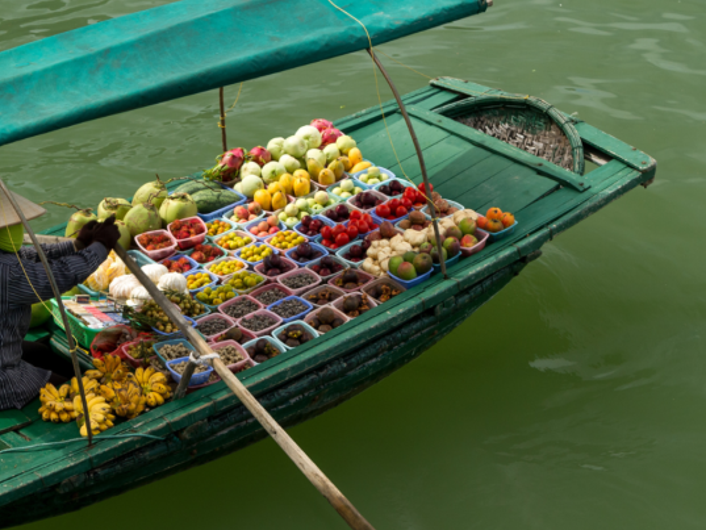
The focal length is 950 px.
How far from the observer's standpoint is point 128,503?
5.90 meters

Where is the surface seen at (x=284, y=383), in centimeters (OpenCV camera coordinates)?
(-41, 71, 562)

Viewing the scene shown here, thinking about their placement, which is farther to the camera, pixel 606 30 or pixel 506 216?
pixel 606 30

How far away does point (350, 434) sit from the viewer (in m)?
6.52

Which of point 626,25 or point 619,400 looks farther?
point 626,25

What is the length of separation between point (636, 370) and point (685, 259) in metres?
1.54

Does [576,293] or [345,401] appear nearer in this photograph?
[345,401]

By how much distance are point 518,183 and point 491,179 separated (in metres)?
0.22

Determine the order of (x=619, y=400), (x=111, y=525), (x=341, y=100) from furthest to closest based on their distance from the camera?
(x=341, y=100) > (x=619, y=400) > (x=111, y=525)

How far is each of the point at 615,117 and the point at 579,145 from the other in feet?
8.48

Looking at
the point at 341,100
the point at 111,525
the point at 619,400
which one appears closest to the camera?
the point at 111,525

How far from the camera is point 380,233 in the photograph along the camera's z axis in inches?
266

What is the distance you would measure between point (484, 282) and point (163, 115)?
14.7 ft

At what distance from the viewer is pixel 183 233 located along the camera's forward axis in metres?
6.78

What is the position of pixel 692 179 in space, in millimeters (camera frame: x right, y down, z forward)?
(3142, -796, 9137)

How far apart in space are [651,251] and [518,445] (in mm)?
2664

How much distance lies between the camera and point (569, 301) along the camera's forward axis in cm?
785

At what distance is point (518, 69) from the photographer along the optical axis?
10448 millimetres

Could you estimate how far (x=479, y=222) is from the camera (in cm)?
680

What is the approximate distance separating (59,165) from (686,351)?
225 inches

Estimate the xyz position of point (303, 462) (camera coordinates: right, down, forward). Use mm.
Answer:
(-256, 1003, 4805)

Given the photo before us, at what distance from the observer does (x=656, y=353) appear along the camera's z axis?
740 centimetres

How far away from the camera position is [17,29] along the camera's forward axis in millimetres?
10502
